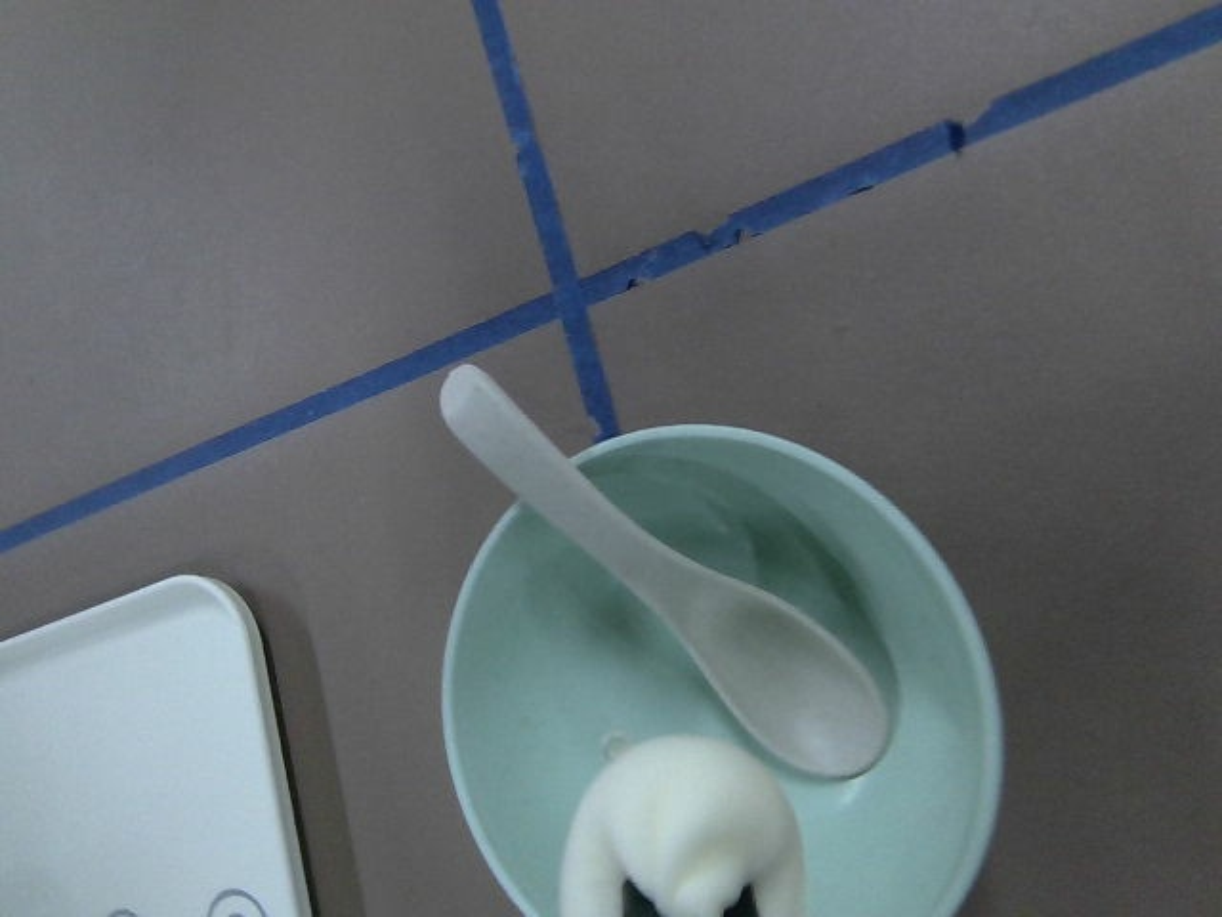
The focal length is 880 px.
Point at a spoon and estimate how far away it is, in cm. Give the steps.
Location: (705, 614)
Edge pixels: (473, 365), (873, 765)
Span in the image = √((873 − 473)² + (765 − 365)²) = 566 px
Actual span ≈ 15.2 cm
Depth = focal length × actual span / span in the image = 880 × 15.2 / 566 = 23.6 cm
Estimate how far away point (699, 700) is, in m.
0.26
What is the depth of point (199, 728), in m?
0.34
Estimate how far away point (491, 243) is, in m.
0.31
